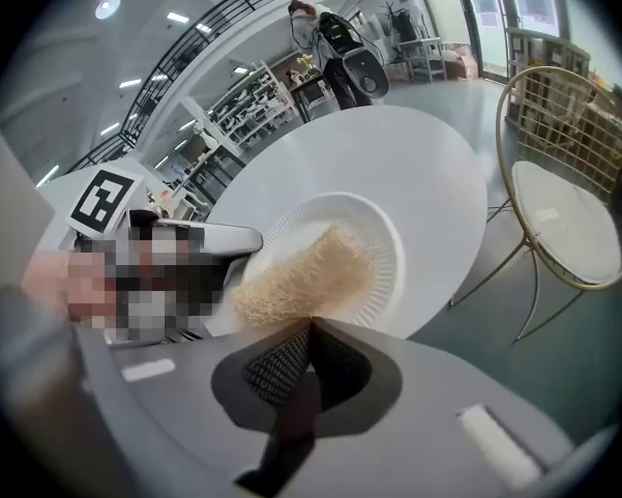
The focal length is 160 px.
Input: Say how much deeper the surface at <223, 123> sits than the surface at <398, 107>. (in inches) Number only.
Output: 122.3
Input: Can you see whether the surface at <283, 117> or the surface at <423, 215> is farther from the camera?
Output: surface at <283, 117>
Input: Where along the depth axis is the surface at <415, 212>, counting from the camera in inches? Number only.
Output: 4.9
